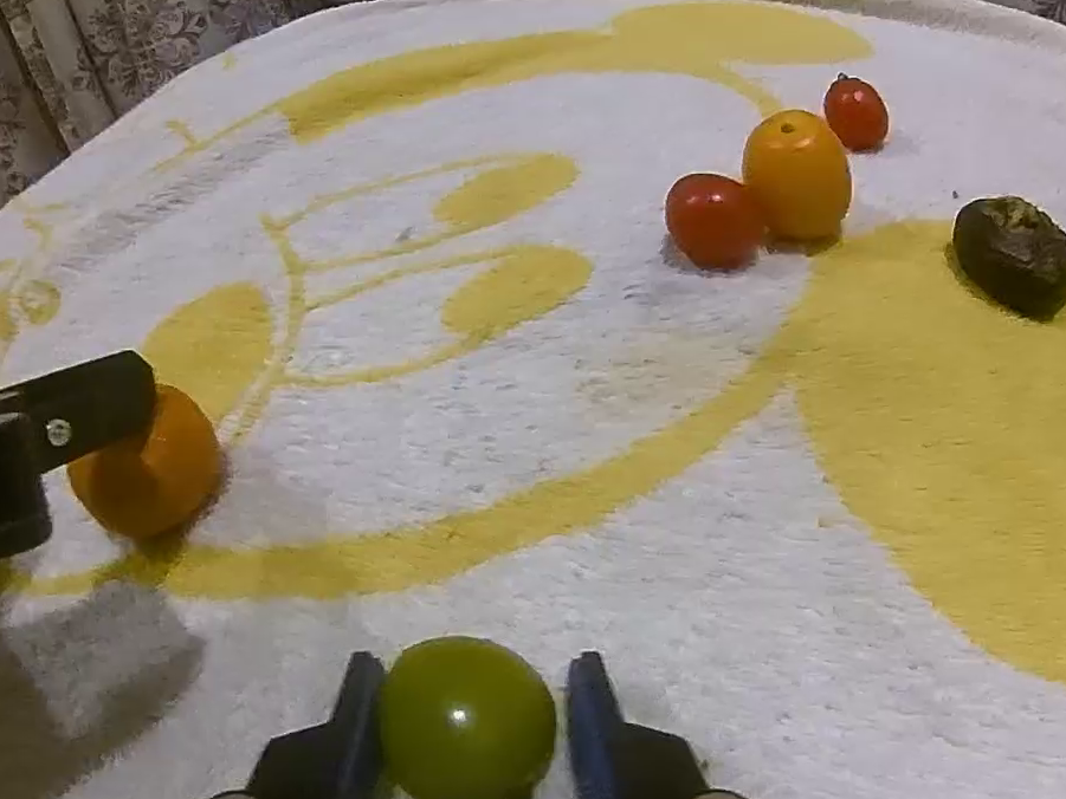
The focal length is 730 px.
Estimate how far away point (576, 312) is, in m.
0.19
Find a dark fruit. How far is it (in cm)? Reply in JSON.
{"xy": [1015, 254], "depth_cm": 15.2}
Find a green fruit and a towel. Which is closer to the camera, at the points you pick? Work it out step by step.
Green fruit: pixel (466, 727), depth ≈ 10.6 cm
Towel: pixel (715, 547), depth ≈ 14.0 cm
Depths: 10.6 < 14.0
Closer: green fruit
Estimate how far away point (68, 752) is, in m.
0.14
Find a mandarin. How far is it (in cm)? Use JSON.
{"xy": [149, 465], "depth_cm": 15.9}
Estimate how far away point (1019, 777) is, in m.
0.09
